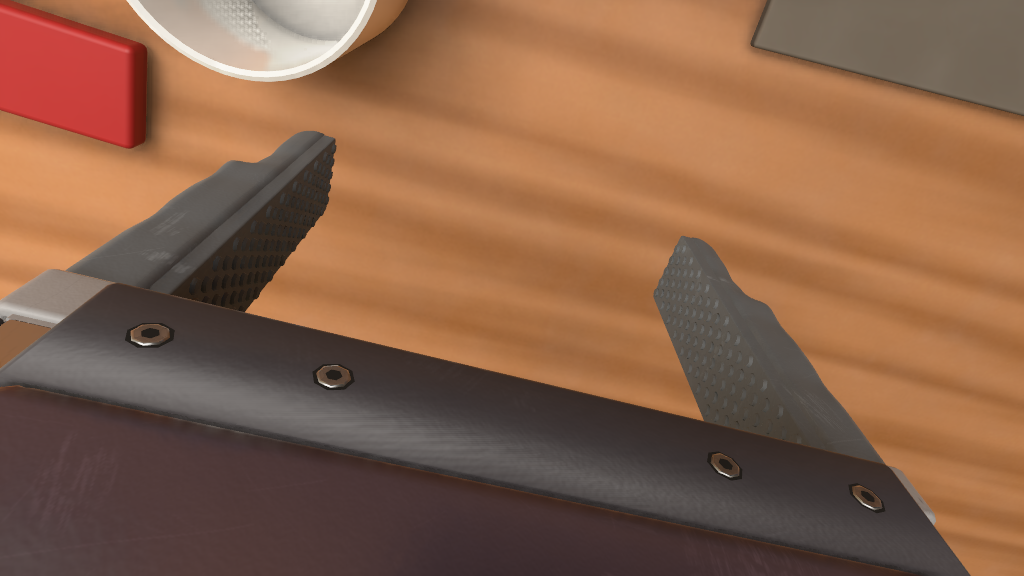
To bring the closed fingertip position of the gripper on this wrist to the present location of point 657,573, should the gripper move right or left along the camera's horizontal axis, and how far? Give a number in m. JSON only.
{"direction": "right", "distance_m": 0.016}

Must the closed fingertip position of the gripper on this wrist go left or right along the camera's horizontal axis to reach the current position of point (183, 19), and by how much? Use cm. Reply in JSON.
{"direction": "left", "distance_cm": 13.7}

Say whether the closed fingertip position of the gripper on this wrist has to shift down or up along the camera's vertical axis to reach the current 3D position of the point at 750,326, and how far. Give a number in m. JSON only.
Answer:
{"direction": "down", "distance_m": 0.030}

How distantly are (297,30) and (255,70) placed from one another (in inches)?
3.71

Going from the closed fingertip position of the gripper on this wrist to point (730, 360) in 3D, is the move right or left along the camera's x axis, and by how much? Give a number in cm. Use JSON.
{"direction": "right", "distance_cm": 5.4}

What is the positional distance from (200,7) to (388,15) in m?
0.084

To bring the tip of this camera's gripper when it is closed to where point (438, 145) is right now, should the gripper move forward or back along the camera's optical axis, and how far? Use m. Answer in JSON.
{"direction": "forward", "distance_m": 0.167}

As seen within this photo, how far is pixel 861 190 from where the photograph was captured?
0.361 meters

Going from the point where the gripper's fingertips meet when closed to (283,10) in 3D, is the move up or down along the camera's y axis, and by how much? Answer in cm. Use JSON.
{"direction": "up", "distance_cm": 12.9}

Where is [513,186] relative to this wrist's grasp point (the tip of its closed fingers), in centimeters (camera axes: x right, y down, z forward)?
(0.3, -4.3, 17.9)

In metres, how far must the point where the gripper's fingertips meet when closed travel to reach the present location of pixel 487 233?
0.196

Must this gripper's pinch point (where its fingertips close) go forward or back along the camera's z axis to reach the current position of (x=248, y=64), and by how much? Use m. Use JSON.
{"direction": "forward", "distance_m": 0.060}

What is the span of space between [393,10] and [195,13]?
3.43 inches

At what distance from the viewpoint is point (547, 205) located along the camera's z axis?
1.212ft

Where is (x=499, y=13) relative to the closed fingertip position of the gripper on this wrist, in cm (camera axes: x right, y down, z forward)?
(-0.5, -12.9, 13.1)

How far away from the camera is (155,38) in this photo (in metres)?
0.325

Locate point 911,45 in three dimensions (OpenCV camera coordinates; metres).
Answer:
(0.217, -0.132, 0.313)

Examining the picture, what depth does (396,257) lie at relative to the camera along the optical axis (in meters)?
0.389

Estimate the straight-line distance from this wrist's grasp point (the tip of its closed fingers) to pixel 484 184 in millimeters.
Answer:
185

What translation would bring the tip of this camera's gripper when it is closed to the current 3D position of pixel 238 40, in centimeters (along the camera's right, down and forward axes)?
(-12.4, -9.3, 8.2)
